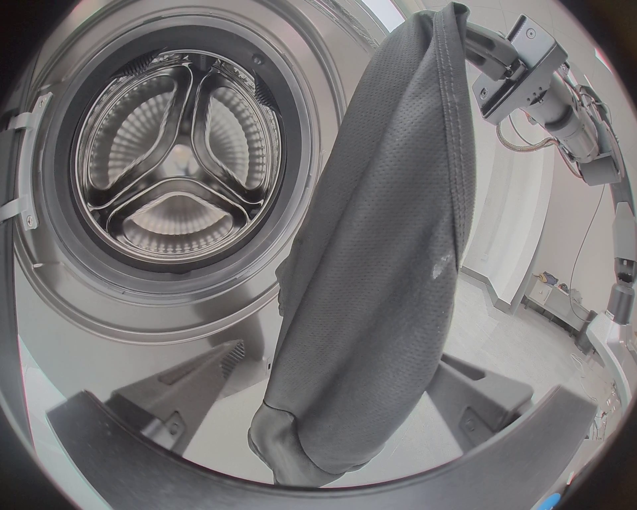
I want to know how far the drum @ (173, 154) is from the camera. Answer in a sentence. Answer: The camera is separated from the drum @ (173, 154) by 281 mm.
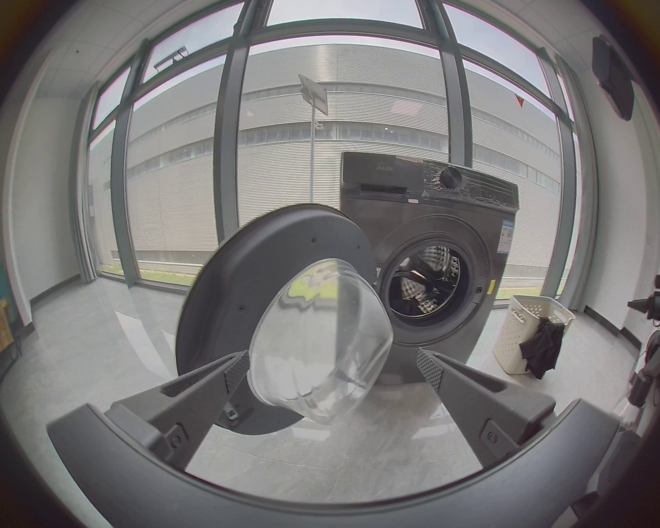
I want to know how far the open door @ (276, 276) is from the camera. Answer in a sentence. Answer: The camera is separated from the open door @ (276, 276) by 213 mm.
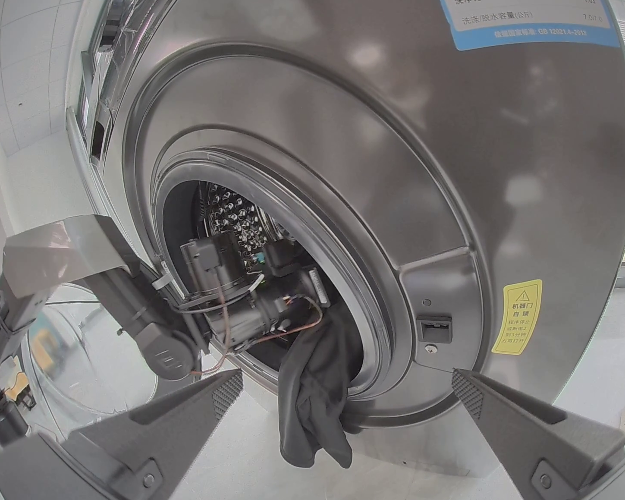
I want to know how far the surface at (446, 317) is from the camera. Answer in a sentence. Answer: The camera is separated from the surface at (446, 317) by 114 mm.
